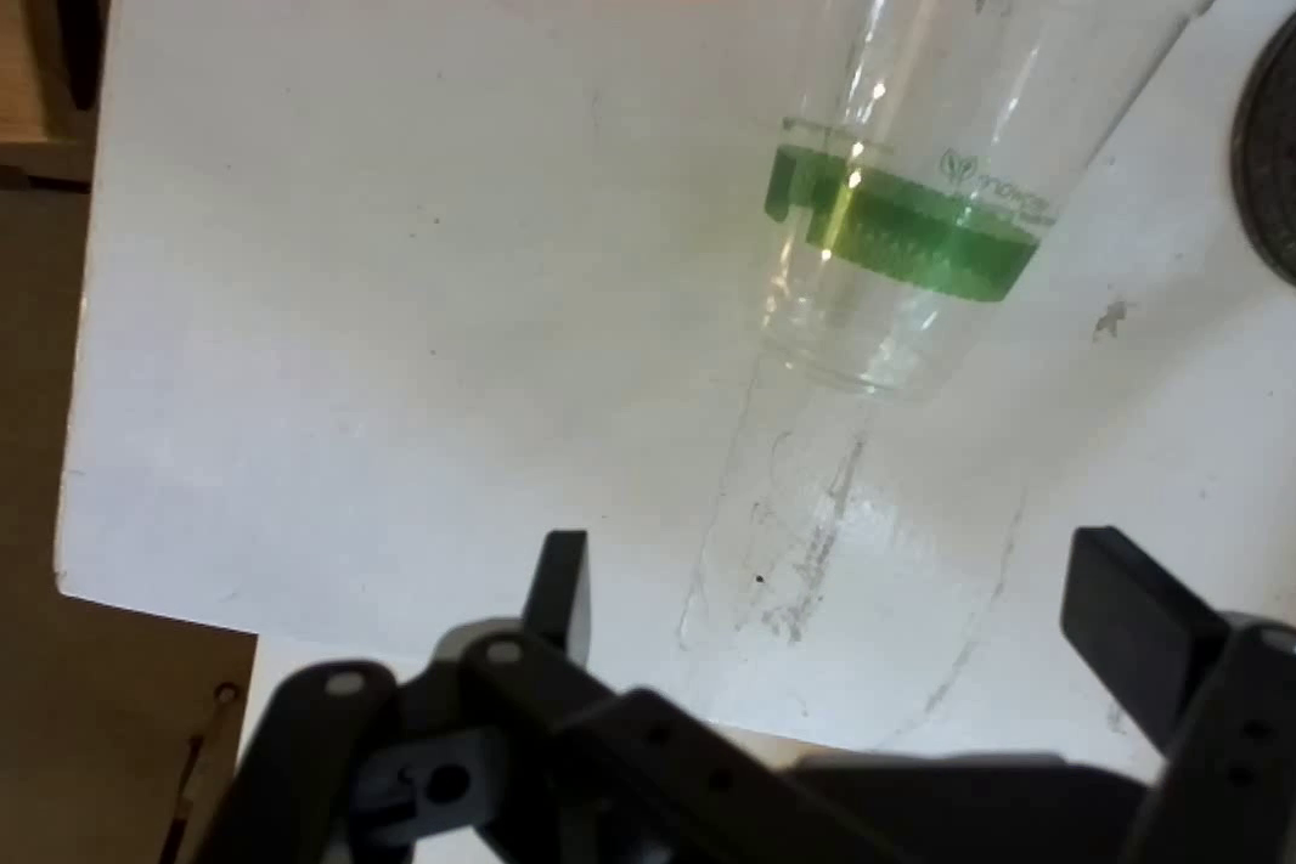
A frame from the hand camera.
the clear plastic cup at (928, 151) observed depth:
9.7 in
